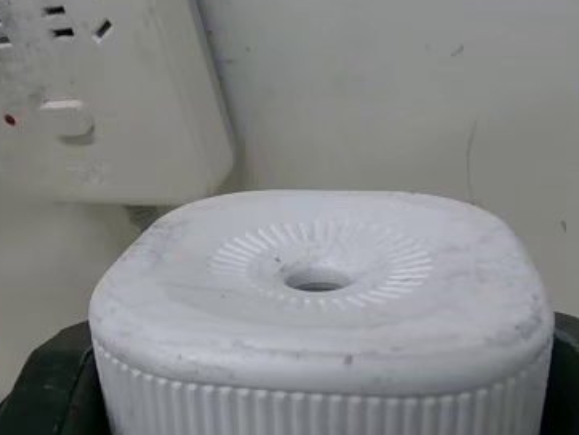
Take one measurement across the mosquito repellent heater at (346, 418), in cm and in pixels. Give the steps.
Real span ≈ 5.0 cm
Edge pixels: (108, 418), (539, 418)
Span in the image = 539 − 108 = 431 px
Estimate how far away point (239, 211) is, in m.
0.105
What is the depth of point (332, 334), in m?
0.064
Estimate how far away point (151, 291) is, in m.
0.075
